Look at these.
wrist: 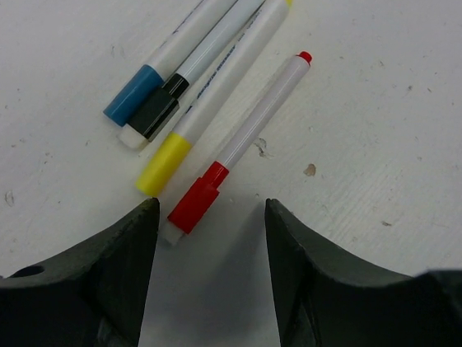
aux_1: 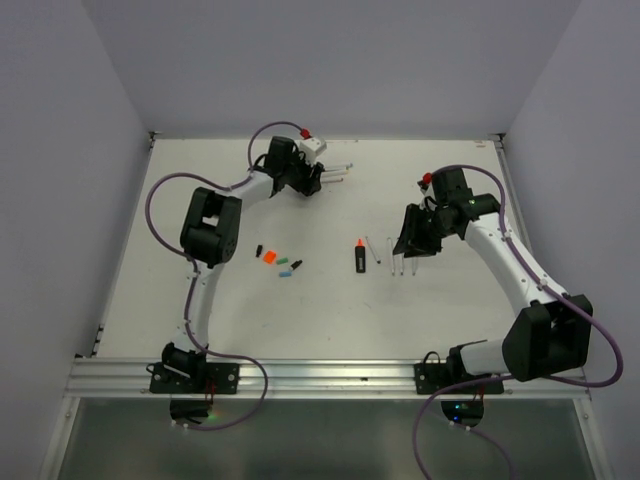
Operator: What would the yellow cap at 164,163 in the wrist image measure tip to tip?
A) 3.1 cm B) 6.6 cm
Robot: A)
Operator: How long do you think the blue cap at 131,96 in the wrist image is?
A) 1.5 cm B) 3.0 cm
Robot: B)
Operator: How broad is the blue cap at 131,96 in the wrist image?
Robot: 1.1 cm
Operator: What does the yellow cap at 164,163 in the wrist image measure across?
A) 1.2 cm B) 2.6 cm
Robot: A)
